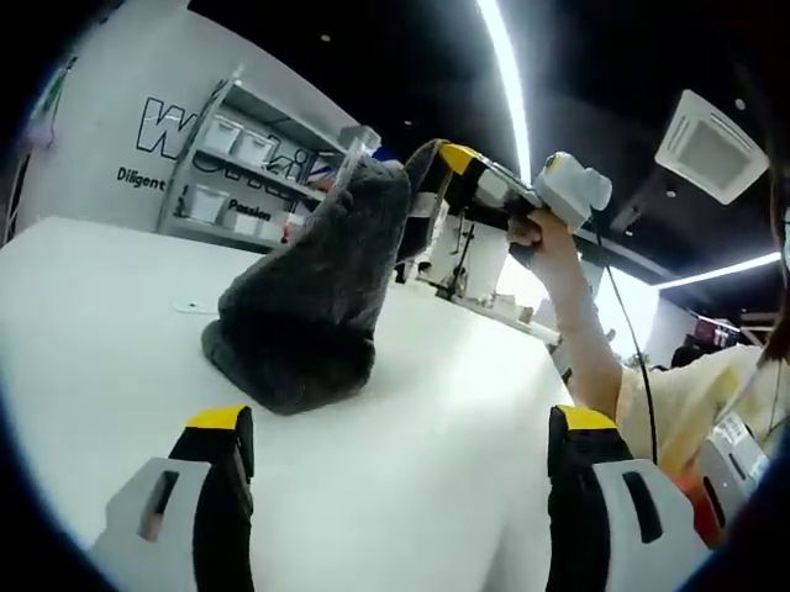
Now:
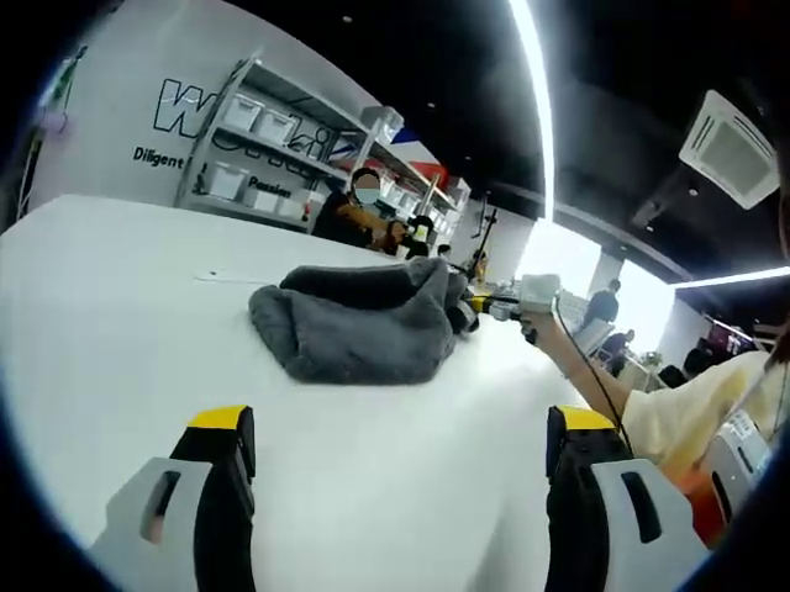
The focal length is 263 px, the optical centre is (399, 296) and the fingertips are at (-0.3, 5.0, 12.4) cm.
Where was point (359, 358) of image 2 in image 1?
[330, 378]
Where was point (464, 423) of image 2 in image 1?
[458, 431]
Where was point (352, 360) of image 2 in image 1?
[322, 381]
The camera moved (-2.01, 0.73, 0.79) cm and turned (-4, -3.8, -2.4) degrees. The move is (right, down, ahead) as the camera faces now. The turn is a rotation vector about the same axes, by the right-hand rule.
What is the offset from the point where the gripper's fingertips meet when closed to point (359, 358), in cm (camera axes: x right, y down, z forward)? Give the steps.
Same point in image 1: (330, 378)
Lens distortion: too large to triangulate
Depth ≈ 23.3 cm
Right of the camera ≈ -3.6 cm
Down from the camera ≈ 5.7 cm
From the fingertips = (right, down, depth) − fingertips = (-3.6, 5.7, 23.3) − (-0.3, 5.0, 12.4) = (-3.3, 0.7, 10.9) cm
Between the fingers? no
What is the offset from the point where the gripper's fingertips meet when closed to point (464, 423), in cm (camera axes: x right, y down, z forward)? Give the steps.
Same point in image 1: (458, 431)
Lens distortion: too large to triangulate
Depth ≈ 22.6 cm
Right of the camera ≈ 6.3 cm
Down from the camera ≈ 12.3 cm
From the fingertips = (right, down, depth) − fingertips = (6.3, 12.3, 22.6) − (-0.3, 5.0, 12.4) = (6.6, 7.3, 10.2) cm
Between the fingers? no
